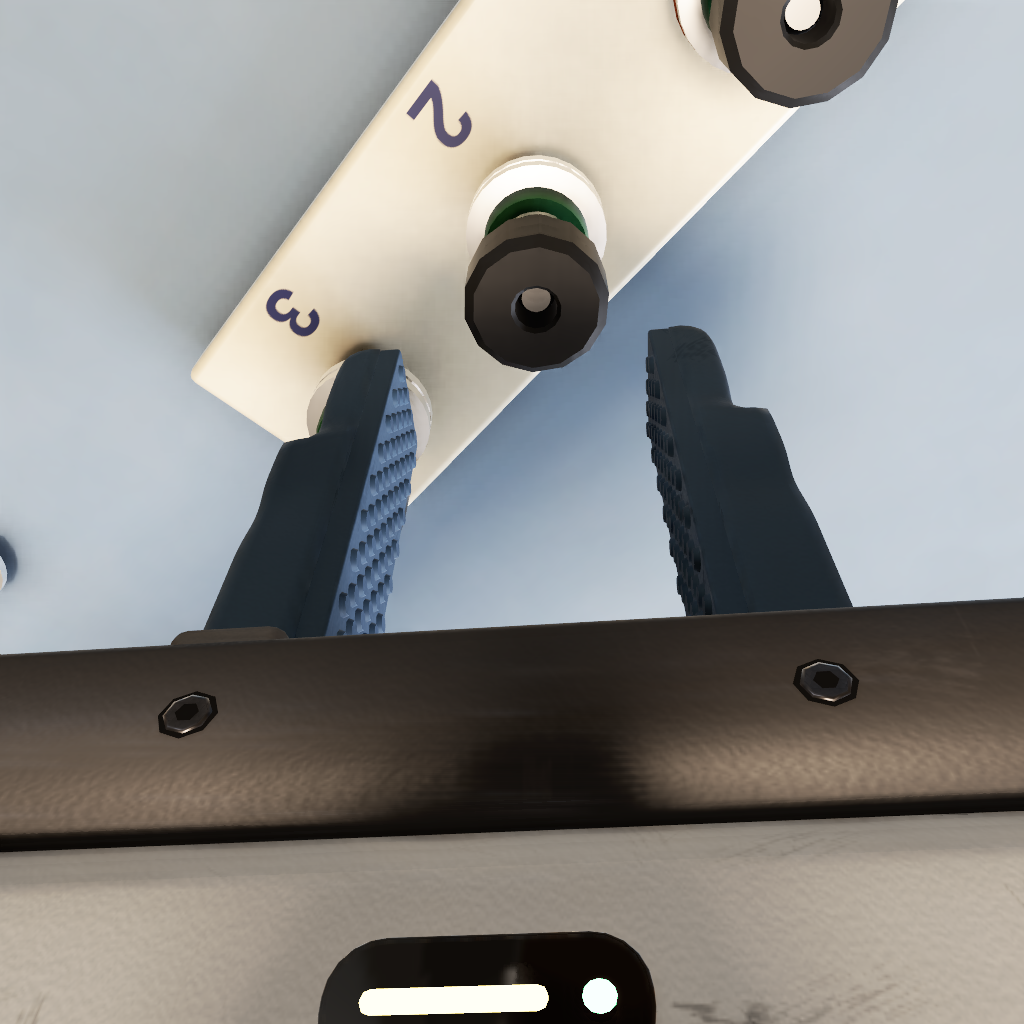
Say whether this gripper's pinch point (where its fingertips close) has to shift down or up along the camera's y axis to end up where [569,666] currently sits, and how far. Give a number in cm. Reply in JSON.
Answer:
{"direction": "down", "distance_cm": 3.4}

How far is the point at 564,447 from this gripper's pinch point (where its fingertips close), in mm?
151

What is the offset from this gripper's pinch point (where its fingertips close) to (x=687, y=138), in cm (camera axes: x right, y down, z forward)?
(4.2, -7.4, 7.2)

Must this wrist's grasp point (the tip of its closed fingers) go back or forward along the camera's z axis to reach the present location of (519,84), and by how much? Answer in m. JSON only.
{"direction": "forward", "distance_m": 0.066}

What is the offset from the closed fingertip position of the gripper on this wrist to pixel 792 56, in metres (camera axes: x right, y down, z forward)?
(0.046, -0.057, -0.004)

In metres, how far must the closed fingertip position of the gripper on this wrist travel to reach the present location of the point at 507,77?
0.108

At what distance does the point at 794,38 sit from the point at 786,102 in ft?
0.035

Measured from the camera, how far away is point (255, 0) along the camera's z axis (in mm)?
237

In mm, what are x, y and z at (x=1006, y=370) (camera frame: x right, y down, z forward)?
(157, -45, 292)

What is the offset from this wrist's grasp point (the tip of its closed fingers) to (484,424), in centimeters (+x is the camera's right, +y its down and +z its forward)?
(-1.1, -0.5, 12.3)

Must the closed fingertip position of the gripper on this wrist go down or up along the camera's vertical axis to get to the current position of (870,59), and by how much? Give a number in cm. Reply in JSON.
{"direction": "up", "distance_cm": 5.7}

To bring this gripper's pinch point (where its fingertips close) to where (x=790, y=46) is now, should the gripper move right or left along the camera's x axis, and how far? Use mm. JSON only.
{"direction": "right", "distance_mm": 45}

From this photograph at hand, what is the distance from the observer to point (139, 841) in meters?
0.066

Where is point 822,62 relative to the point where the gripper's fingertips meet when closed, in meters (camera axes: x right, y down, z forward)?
(0.051, -0.056, -0.003)

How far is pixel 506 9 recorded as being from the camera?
0.219 m

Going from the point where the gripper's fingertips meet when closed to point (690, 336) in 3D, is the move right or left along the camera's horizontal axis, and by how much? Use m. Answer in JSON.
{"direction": "right", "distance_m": 0.026}

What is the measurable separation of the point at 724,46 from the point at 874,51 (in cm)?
2.6

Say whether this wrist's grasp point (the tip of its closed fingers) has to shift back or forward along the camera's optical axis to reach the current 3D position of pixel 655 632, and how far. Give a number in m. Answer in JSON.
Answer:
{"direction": "back", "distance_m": 0.086}

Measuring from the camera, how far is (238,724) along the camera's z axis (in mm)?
73

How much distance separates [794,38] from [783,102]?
1.1 centimetres
